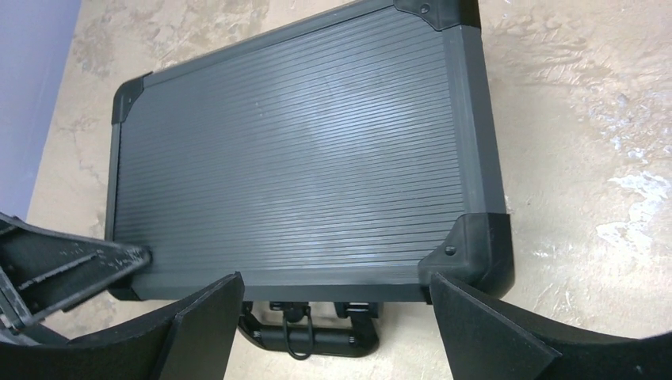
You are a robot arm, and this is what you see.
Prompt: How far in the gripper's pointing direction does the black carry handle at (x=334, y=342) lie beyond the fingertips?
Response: 4.4 centimeters.

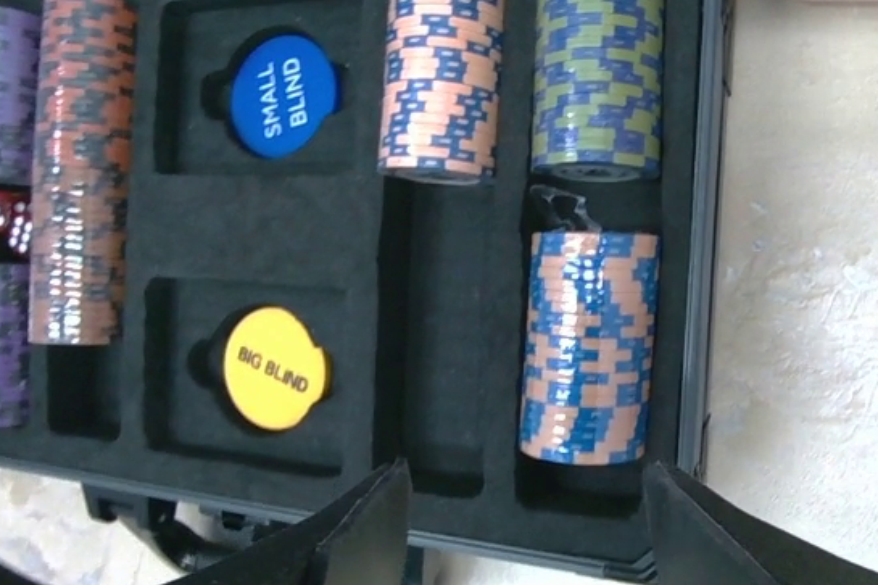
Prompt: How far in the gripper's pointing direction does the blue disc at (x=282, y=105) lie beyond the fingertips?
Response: 17.0 centimeters.

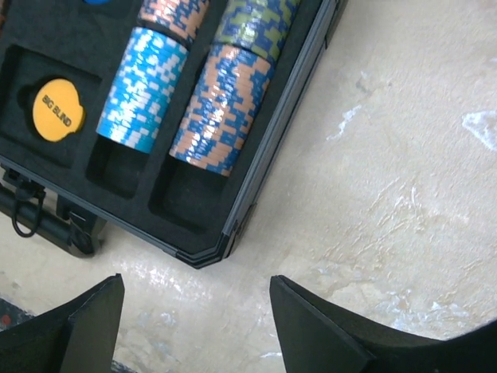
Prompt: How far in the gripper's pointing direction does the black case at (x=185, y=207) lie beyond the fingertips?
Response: 8.6 centimeters.

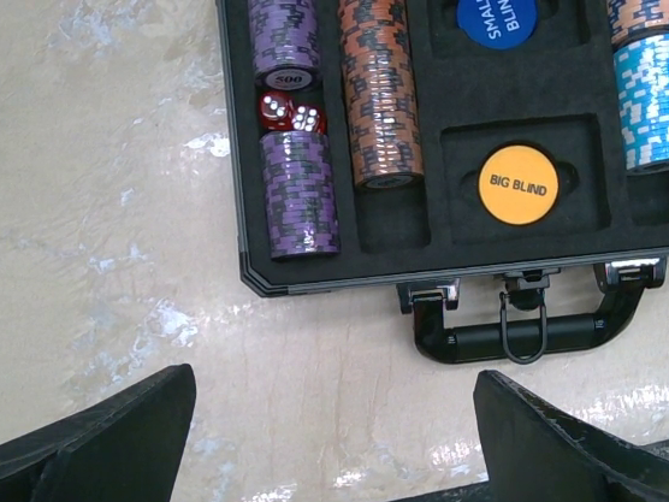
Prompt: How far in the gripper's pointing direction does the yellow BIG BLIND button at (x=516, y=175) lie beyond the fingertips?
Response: 18.2 centimeters.

